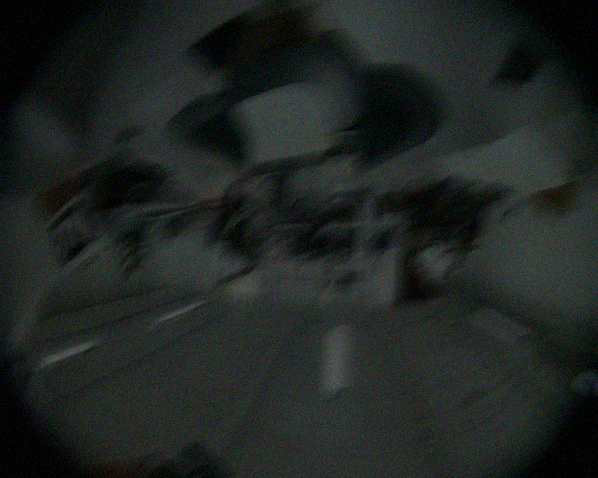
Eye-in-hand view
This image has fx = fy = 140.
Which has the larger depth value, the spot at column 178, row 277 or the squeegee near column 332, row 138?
the spot at column 178, row 277
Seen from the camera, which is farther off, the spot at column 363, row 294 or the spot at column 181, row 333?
the spot at column 363, row 294
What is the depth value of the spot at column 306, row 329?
2.90 metres
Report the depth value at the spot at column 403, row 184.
2.41 metres
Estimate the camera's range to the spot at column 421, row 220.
2.61 metres
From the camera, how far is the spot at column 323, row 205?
3.21 metres
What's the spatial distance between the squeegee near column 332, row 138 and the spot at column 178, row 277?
5.70 metres
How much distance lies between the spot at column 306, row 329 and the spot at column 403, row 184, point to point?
3.74 metres
